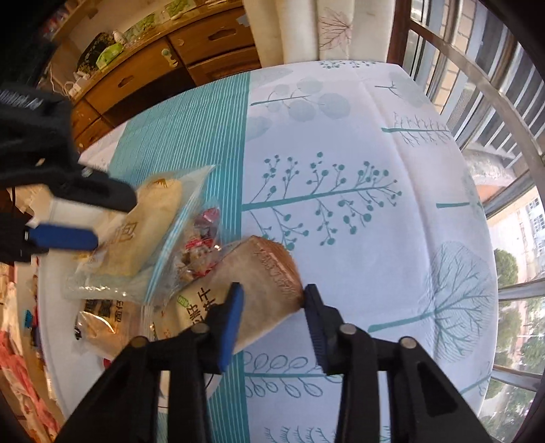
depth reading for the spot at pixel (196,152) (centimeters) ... 17.4
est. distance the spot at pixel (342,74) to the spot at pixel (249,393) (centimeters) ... 30.7
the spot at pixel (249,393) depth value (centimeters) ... 11.0
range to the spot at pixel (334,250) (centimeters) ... 12.7
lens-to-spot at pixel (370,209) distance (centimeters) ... 12.9
